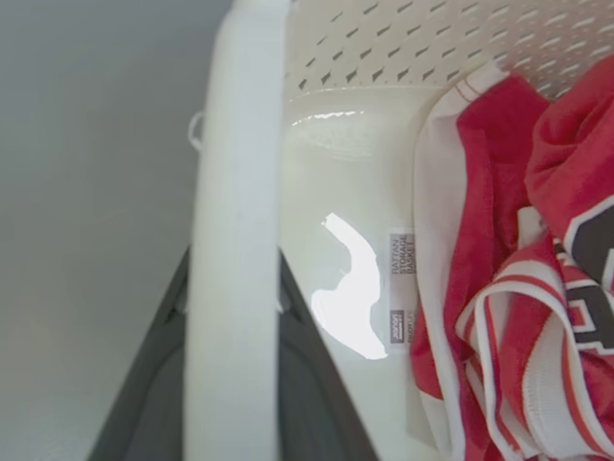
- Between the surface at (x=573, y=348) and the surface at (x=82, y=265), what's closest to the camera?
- The surface at (x=573, y=348)
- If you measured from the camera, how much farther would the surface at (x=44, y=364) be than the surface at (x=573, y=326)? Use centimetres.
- 2.8 centimetres
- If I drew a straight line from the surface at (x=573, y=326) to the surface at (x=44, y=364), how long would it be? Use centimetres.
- 20.8 centimetres
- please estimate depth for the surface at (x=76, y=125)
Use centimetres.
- 20.5 centimetres
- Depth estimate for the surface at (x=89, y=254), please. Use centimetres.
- 20.6 centimetres
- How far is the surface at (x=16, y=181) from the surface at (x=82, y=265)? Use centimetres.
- 4.9 centimetres
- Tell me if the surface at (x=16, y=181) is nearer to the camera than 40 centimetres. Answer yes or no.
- Yes
